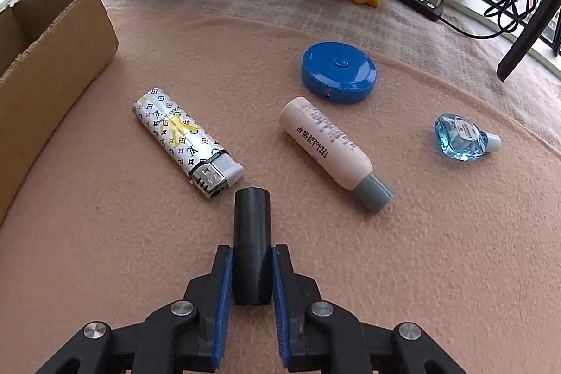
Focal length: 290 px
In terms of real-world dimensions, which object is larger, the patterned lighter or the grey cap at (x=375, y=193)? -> the patterned lighter
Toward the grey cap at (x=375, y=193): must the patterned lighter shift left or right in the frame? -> right
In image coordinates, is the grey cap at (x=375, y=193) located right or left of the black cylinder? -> right
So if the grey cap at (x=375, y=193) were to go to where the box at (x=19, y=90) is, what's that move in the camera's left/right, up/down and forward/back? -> left: 19.5cm, then up: 5.9cm, then back: 0.5cm
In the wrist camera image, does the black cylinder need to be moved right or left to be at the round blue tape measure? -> right
